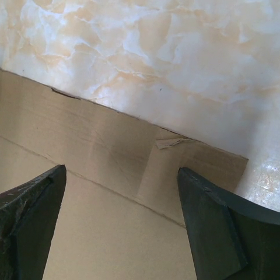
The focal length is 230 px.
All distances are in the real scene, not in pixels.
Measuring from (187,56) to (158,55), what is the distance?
19 millimetres

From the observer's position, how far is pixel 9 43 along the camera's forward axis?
18.6cm

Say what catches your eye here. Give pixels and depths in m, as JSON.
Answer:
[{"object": "sheet", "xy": [55, 129], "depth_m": 0.183}]

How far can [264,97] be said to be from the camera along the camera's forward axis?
0.135 m

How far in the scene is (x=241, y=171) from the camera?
0.475 ft

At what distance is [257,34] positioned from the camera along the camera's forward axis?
0.431 feet

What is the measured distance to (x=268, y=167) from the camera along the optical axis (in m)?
0.140

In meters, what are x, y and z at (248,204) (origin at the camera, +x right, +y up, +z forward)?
(0.041, -0.025, 0.089)

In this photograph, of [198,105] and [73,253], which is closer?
[198,105]

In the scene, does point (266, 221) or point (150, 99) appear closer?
point (266, 221)

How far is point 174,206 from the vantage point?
0.162 meters

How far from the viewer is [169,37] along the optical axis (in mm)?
146

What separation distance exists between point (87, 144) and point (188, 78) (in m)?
0.088

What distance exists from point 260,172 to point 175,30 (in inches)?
3.98

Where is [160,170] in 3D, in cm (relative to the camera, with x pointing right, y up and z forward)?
(1.4, -2.1, 16.1)

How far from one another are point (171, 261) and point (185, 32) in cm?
15.8

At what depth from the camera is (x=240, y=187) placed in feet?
0.480

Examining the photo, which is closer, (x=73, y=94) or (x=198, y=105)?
(x=198, y=105)
